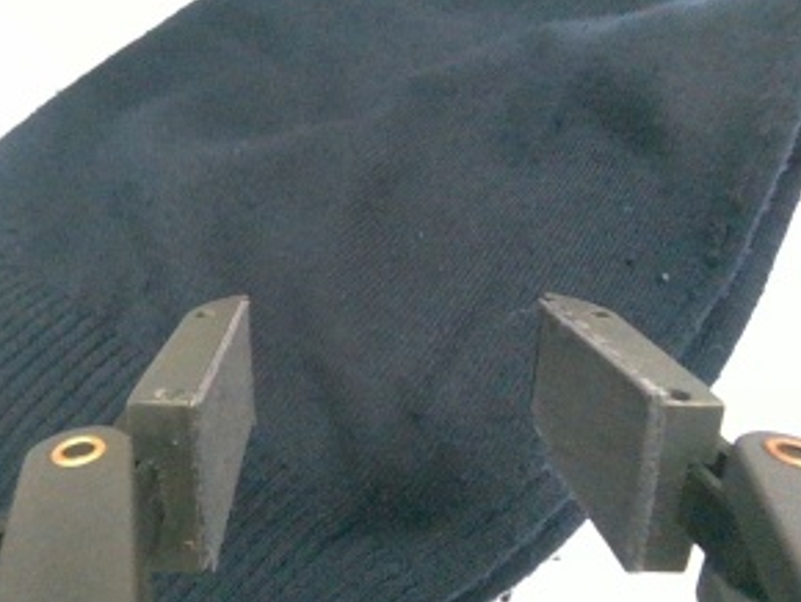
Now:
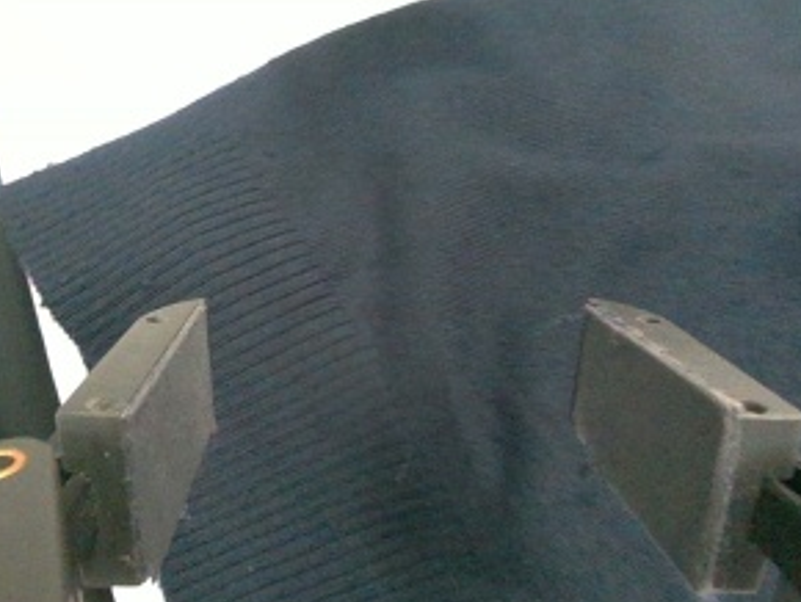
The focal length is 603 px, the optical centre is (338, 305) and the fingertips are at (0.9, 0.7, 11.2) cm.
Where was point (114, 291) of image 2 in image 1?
out of view
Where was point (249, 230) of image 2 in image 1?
[5, 307]
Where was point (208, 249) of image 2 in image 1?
out of view
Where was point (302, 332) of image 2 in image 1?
[94, 384]
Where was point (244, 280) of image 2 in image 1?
[13, 357]
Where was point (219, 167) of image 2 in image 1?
out of view
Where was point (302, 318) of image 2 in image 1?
[89, 369]
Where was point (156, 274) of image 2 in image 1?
out of view
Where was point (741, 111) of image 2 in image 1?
[434, 46]
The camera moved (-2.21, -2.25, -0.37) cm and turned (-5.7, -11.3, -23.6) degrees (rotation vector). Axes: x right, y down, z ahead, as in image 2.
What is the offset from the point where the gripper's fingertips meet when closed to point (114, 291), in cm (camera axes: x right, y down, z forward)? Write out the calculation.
Match in image 1: out of view, so can't triangulate
Estimated depth ≈ 16.8 cm
Right of the camera = (x − centre x) × depth / focal length = (114 − 338) × 16.8 / 603 = -6.2 cm
Down from the camera = (y − centre y) × depth / focal length = (291 − 305) × 16.8 / 603 = -0.4 cm
From the fingertips = (right, down, depth) − fingertips = (-6.2, -0.4, 16.8) − (0.9, 0.7, 11.2) = (-7.1, -1.1, 5.6) cm
Between the fingers? no
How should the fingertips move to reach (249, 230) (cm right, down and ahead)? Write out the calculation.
Match in image 1: (5, 307)
Lens distortion: small
Corrected for the turn = (5, 307) rotated by (5.7, 11.3, 23.6) degrees = (176, 149)
Shift in y = 149 − 230 = -81 px
Pixels from centre = 149 − 305 = -156 px
Depth = (focal length × move down − pixels from centre × move ahead) / shift = (603 × (-2.25) − (-156) × (-0.37)) / (-81) = (-1356.75 − 57.72) / (-81) = -1414.47 / (-81) = 17.5 cm
Right of the camera = (x − centre x) × depth / focal length = (249 − 338) × 17.5 / 603 = -2.6 cm
Down from the camera = (y − centre y) × depth / focal length = (230 − 305) × 17.5 / 603 = -2.2 cm
From the fingertips = (right, down, depth) − fingertips = (-2.6, -2.2, 17.5) − (0.9, 0.7, 11.2) = (-3.5, -2.9, 6.3) cm
Between the fingers? no
